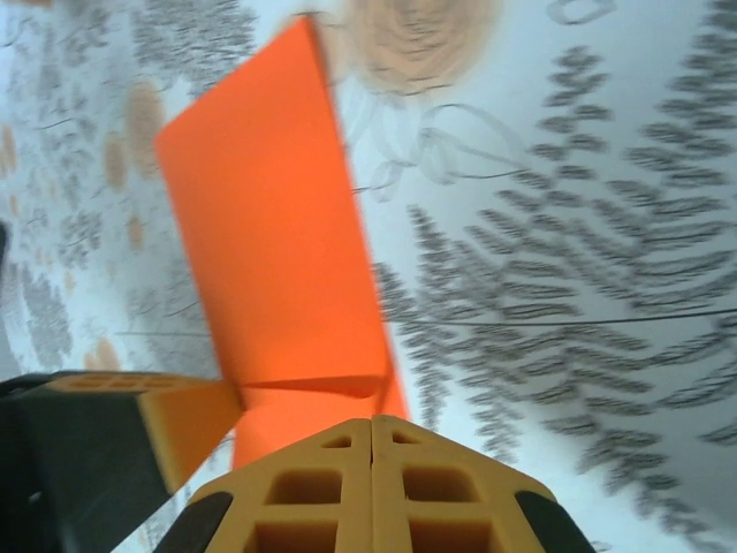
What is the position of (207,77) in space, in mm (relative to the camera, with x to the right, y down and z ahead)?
(-56, -69, 157)

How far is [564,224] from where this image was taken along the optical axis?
0.09 meters

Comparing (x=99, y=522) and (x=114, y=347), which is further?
(x=114, y=347)

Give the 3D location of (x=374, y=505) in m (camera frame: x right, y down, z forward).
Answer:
(0.001, 0.031, 0.061)

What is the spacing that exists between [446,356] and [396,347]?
0.01 m

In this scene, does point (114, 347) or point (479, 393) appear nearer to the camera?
point (479, 393)

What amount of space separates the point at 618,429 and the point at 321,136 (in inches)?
3.89

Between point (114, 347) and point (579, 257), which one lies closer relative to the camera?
point (579, 257)

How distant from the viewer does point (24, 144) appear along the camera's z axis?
0.33 m

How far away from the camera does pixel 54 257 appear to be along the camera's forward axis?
1.097 feet

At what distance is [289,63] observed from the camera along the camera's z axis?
128mm

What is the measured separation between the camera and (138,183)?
0.693 ft

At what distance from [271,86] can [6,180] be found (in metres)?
0.39

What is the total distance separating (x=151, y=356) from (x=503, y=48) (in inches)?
8.86

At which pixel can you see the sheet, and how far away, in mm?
(271, 230), 148 mm

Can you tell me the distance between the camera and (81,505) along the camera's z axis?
14.0 cm

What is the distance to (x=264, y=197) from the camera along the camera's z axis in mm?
147

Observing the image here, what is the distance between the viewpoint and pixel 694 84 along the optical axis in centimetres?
6.9
